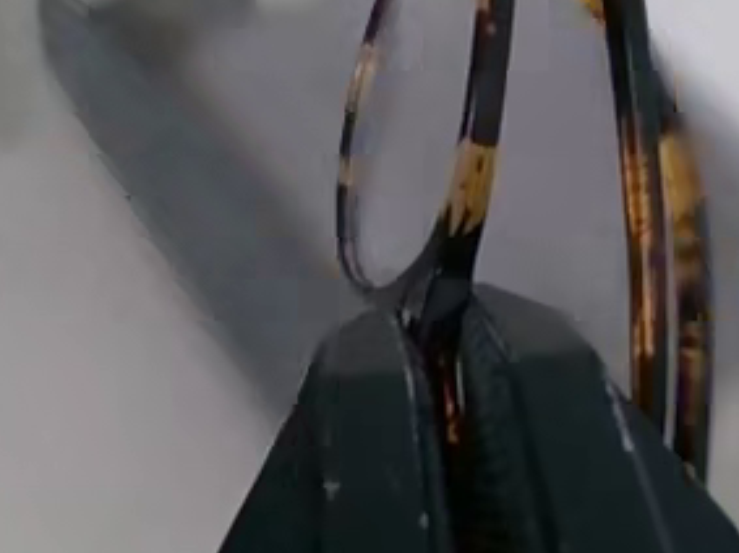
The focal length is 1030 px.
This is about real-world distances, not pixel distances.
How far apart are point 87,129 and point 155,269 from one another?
4.5 cm

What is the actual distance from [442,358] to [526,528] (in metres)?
0.027

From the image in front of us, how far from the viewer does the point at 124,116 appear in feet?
0.818

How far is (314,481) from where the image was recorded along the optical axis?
6.8 cm

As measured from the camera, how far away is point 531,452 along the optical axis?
67 millimetres

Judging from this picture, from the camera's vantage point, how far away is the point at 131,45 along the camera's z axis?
0.857 ft

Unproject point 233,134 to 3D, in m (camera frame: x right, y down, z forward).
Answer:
(-0.033, -0.034, 0.248)

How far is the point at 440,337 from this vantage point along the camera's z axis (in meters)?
0.090

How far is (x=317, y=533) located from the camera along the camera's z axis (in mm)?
64

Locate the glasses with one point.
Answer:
[500,40]

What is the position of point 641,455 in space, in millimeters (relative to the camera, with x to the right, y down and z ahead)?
(18, 12, 68)

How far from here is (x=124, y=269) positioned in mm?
227

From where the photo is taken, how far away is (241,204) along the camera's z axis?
9.33 inches

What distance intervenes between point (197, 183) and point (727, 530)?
0.189 m
